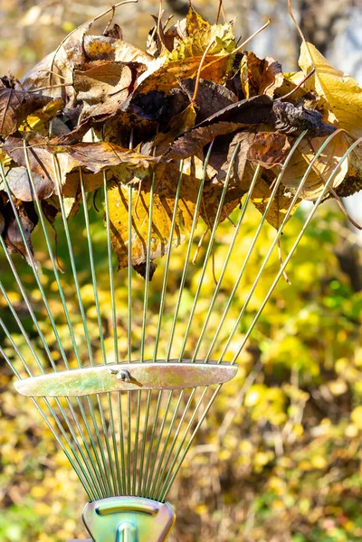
Can you tell me whether the rake clamp plate at pixel 127,378 or the dry brown leaf at pixel 78,160 is the bigger object?
=> the rake clamp plate
Is the dry brown leaf at pixel 78,160's width bigger than 5.5 centimetres?
=> nope
Exceeds 2 centimetres in width: the curled dried leaf at pixel 269,149?
=> yep
Calculate the distance from the curled dried leaf at pixel 269,149 to the dry brown leaf at pixel 78,160. Round it. Say it as you would aloud.
=> sixteen centimetres
how far away is the dry brown leaf at pixel 78,160 from the camera in this shot
Round it. Say it as you would aloud.
=> eighty-five centimetres
